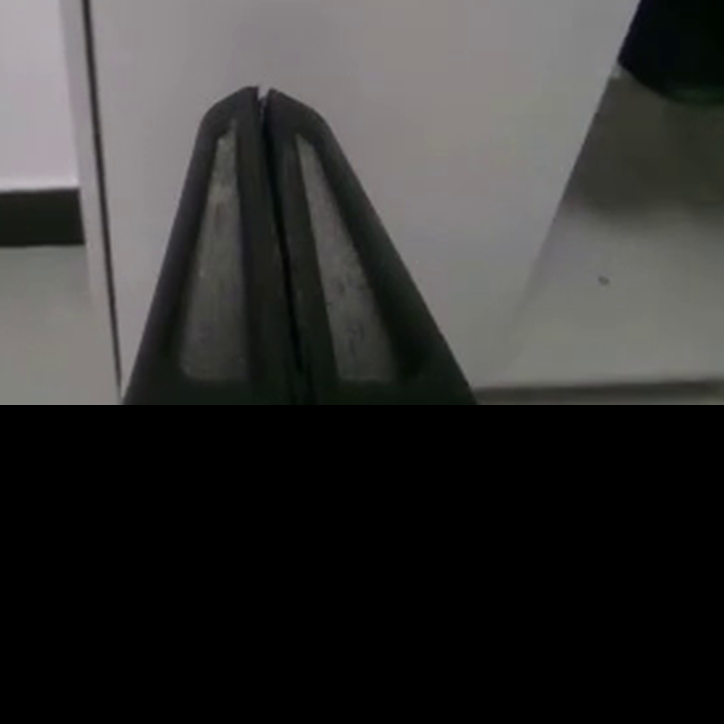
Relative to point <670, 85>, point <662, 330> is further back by 18.3 centimeters.
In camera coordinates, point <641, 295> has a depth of 75.8 centimeters.
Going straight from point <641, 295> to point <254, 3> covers 47.9 centimeters.
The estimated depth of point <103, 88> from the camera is 41.1 centimeters.
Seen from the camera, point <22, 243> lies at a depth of 85.1 centimeters.
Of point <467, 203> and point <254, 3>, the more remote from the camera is point <467, 203>.
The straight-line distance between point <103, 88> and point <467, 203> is 22.6 centimeters.
